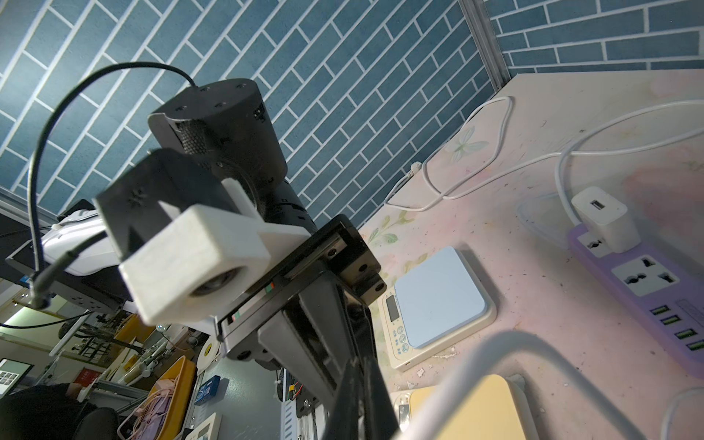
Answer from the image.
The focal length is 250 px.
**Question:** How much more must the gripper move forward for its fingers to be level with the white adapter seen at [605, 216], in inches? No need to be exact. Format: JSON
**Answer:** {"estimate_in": 6}

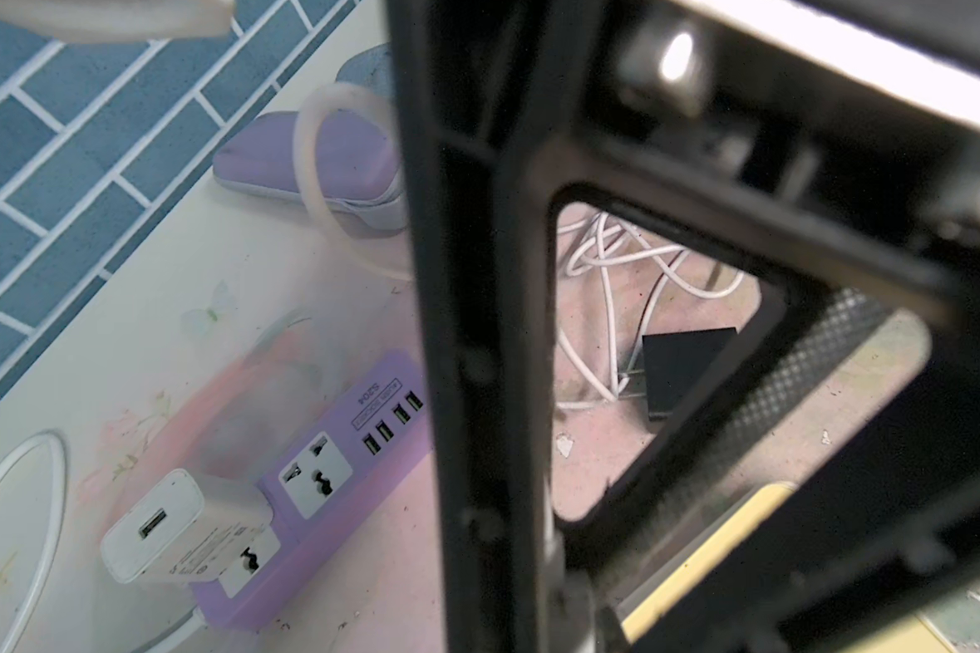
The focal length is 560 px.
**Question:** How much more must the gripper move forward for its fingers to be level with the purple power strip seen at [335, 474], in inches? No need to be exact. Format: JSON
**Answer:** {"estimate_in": 7}

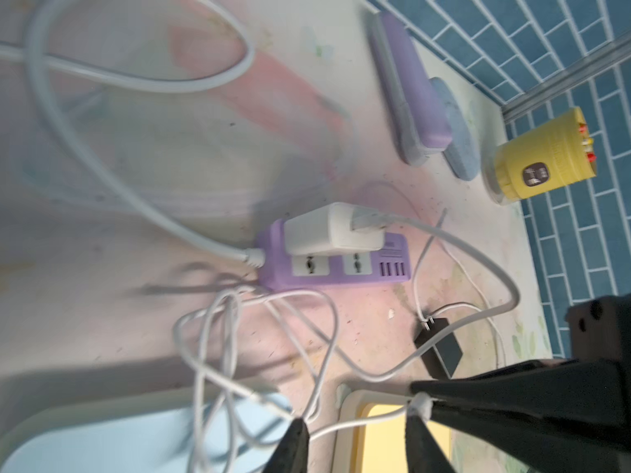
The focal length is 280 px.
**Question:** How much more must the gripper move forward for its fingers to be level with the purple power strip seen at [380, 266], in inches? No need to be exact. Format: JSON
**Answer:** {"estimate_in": 7}

